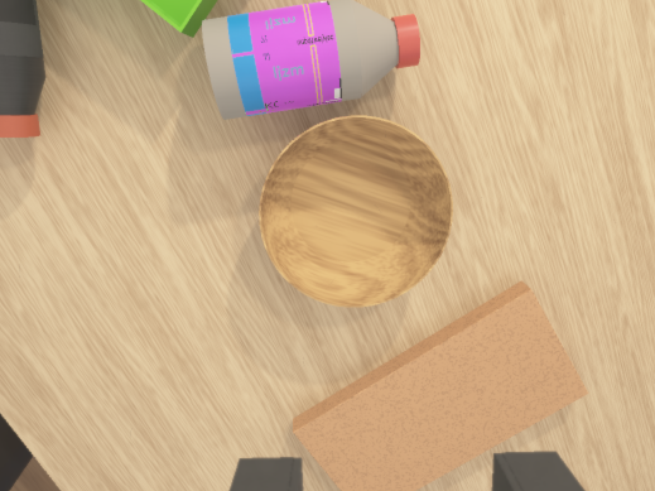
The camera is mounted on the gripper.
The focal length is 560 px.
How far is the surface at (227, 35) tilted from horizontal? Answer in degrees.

36

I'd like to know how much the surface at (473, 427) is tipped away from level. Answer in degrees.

0

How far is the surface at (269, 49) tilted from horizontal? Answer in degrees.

12

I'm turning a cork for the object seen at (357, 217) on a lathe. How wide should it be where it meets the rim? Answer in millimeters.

127

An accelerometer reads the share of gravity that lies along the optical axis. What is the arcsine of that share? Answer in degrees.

74

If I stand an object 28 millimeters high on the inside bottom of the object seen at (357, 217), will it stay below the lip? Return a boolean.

True

